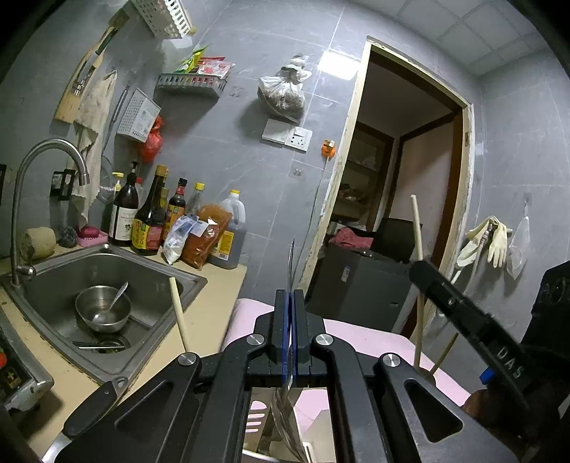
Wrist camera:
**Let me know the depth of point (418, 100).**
~133.1 centimetres

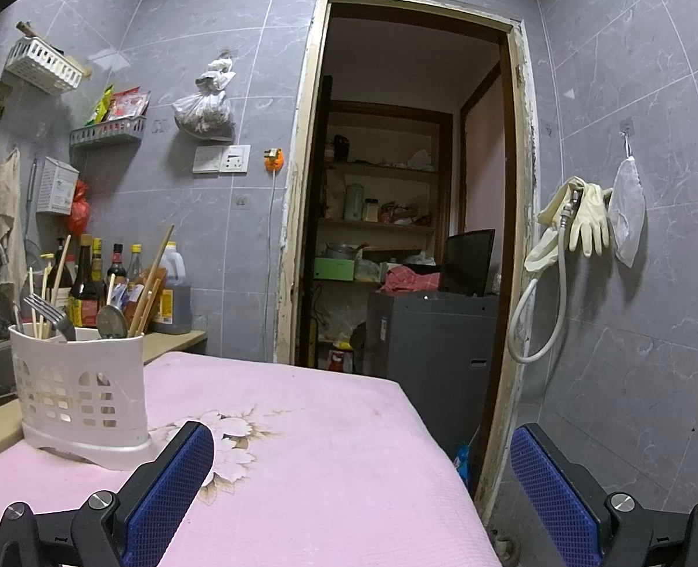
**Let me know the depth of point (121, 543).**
~5.1 centimetres

